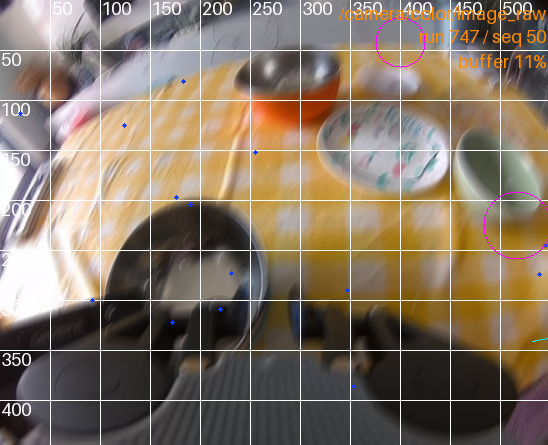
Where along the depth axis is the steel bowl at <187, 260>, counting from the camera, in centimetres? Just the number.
18.1
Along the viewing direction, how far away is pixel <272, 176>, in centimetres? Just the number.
27.4
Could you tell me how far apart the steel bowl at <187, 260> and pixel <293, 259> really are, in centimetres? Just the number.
9.1
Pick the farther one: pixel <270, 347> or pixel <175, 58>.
pixel <175, 58>
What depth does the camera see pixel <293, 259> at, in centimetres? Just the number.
22.2
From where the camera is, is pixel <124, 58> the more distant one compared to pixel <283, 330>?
Yes.
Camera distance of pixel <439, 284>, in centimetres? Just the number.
17.6
